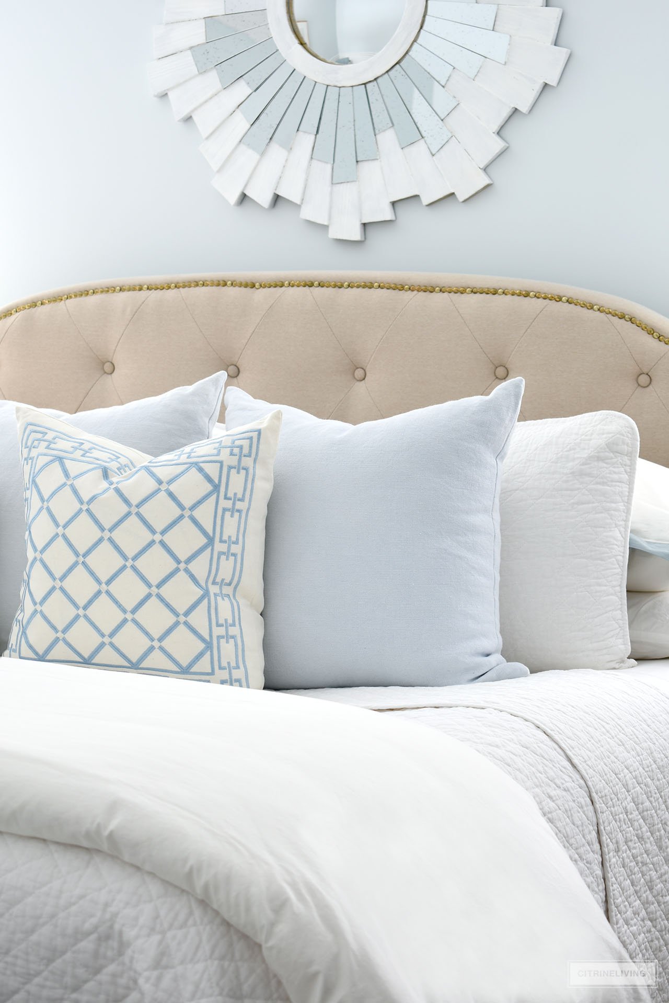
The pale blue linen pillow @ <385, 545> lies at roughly 2.50 m from the camera.
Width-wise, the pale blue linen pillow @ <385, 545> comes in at 0.52 m.
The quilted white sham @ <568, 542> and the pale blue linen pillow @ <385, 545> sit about 0.40 m from each other.
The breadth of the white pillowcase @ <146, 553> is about 0.49 m.
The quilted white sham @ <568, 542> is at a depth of 2.65 m.
